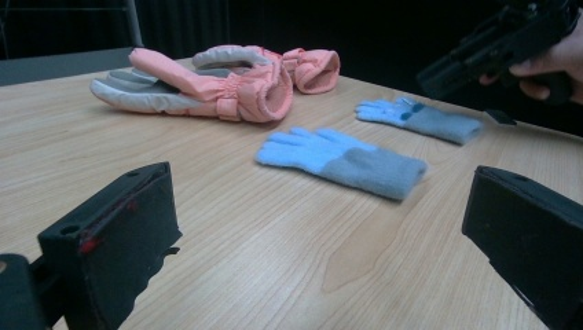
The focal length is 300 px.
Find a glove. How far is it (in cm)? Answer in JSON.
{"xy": [363, 167], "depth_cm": 23.2}
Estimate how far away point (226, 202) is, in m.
0.206
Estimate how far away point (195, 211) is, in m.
0.197
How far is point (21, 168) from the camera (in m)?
0.226
